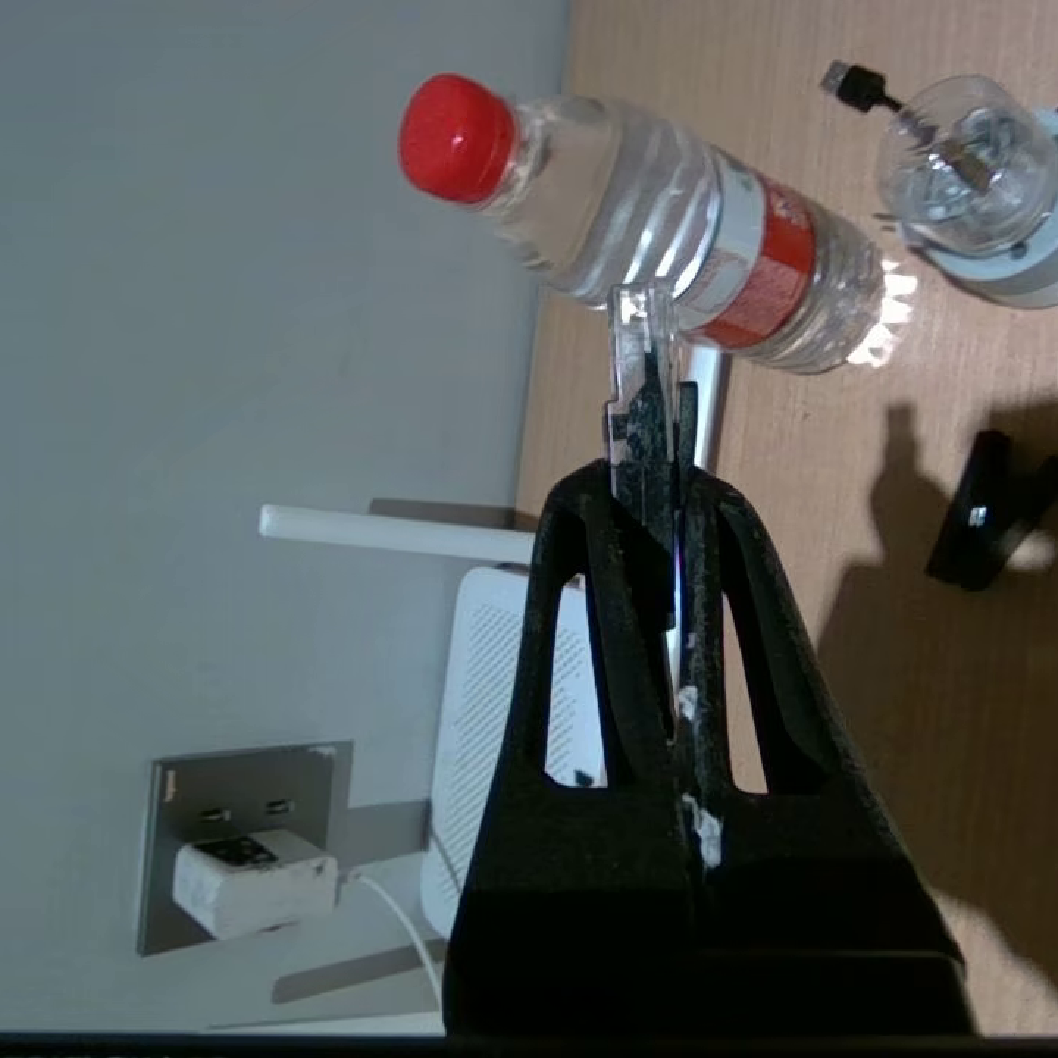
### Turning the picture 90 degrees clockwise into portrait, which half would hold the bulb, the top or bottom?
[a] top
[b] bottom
[b]

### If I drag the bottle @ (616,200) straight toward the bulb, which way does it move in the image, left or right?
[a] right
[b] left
[a]

